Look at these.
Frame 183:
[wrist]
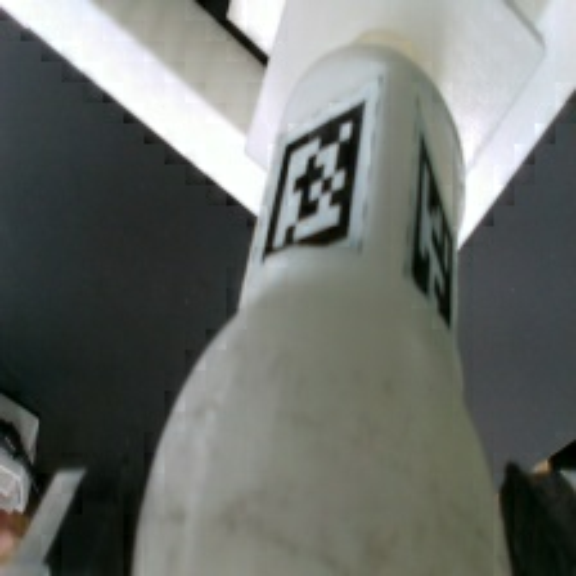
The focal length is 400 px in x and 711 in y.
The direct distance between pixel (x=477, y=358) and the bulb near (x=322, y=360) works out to 21.2 cm.
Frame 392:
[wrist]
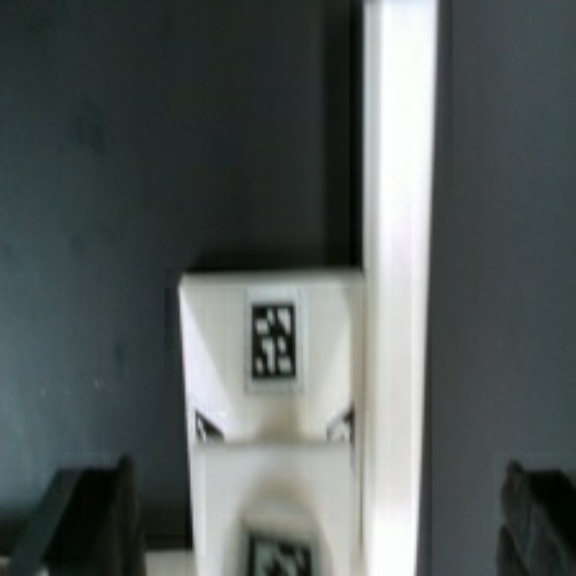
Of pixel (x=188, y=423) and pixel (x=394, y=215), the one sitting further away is pixel (x=188, y=423).
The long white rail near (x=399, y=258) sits 16.0 cm from the camera.
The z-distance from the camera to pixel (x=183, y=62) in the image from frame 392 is 17.7 cm.
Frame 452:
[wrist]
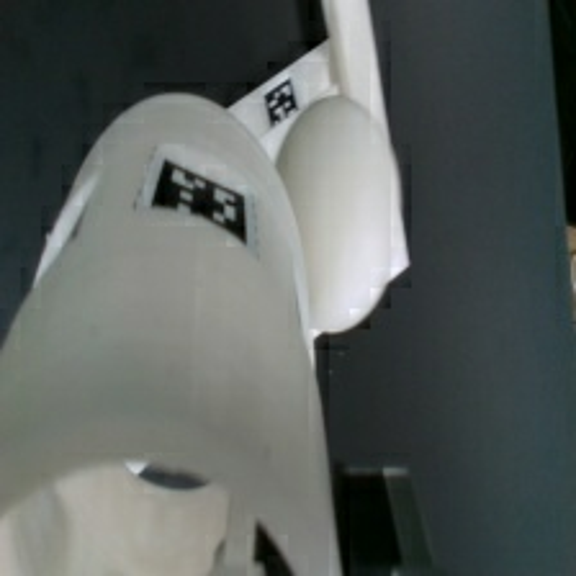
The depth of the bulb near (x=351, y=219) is 16.4 cm.
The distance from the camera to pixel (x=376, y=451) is 34.1 cm.
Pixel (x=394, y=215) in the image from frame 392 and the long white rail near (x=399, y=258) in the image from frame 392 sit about 1.0 cm from each other.
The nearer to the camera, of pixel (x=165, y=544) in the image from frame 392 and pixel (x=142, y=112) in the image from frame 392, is pixel (x=142, y=112) in the image from frame 392.
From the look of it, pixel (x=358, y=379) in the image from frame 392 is 18.7 cm from the camera.
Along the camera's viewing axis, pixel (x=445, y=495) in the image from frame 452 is 35.7 cm out.
